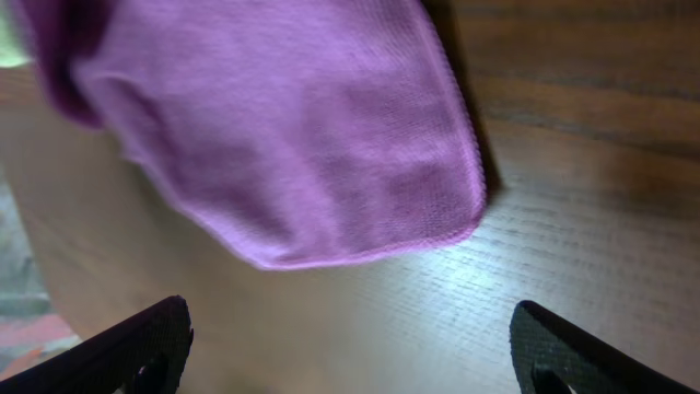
What's the distance between the spot at <681, 342> and the spot at <160, 166>?
[A] 49.1 cm
[B] 22.8 cm
[C] 4.9 cm
[D] 10.6 cm
B
please estimate depth for the spot at <305, 212>
[A] 10.3 cm
[B] 5.7 cm
[C] 18.6 cm
[D] 3.1 cm
C
The spot at <158, 64> — depth?
[A] 18.3 cm
[B] 35.6 cm
A
Seen from the camera, which is farther off, the spot at <305, 339> or the spot at <259, 166>?
[A] the spot at <305, 339>
[B] the spot at <259, 166>
A
In this image, is the spot at <275, 113> over 40 cm away from the camera?
[A] Yes
[B] No
B
